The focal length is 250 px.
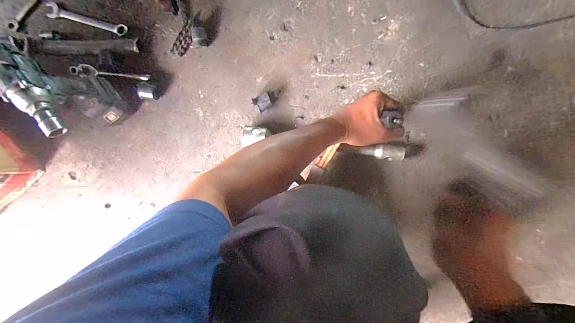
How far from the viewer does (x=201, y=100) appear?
2.201 ft

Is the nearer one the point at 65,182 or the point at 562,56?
the point at 562,56

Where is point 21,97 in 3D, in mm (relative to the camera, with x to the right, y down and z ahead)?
(-499, -120, 465)

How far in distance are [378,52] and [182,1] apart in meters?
0.52

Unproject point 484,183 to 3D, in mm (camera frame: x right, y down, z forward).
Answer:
(515, 57, 647)

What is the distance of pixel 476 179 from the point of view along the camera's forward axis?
64.9 cm

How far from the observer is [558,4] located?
57.8cm

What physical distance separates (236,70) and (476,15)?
1.984 feet

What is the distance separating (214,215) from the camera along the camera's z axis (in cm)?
25.5

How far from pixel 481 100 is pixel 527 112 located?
0.372 feet

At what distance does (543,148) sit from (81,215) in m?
1.29

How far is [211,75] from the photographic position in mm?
657

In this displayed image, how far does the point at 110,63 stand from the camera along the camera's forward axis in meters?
0.67

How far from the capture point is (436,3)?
597 mm

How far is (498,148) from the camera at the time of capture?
0.64 meters

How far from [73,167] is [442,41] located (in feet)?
3.50

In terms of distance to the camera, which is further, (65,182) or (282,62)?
(65,182)

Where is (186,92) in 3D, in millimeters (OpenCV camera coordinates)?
(-272, -187, 670)

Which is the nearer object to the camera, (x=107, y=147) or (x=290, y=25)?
(x=290, y=25)

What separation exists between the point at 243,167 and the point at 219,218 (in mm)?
79

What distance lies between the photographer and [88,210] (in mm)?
740
